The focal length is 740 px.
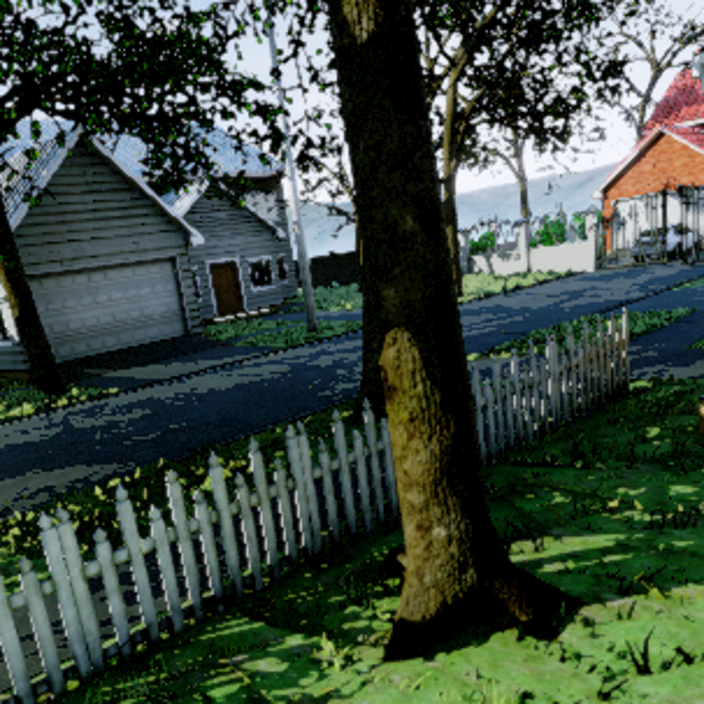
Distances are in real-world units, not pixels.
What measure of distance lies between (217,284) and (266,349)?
10601mm

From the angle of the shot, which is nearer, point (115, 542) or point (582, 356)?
point (115, 542)

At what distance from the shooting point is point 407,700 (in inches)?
144

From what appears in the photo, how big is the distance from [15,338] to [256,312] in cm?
1256

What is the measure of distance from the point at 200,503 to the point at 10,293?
14.2 m

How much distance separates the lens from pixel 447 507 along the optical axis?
4.18 metres

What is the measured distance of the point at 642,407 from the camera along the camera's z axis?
29.9 feet

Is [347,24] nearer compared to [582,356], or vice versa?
[347,24]

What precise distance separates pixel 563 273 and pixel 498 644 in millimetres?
31549

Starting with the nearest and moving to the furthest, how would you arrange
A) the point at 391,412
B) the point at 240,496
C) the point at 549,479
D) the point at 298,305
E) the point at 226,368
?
the point at 391,412 < the point at 240,496 < the point at 549,479 < the point at 226,368 < the point at 298,305

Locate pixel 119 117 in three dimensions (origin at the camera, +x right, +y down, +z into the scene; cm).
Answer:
(-498, -486, 1653)

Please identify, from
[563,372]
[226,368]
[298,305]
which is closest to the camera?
[563,372]

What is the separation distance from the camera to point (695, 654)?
3.75m

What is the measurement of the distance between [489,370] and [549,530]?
7.80 m

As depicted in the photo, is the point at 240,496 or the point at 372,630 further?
the point at 240,496

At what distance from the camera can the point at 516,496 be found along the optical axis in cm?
659

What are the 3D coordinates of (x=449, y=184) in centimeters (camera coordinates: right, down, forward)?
(353, -594, 2878)

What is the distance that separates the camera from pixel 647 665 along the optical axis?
11.9 ft

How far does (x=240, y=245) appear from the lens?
32.0 m

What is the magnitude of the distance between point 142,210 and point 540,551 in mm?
20105

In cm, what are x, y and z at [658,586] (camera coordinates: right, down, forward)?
(190, 147, 453)

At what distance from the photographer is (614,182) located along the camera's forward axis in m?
40.6

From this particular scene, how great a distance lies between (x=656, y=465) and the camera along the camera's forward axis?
22.3 ft
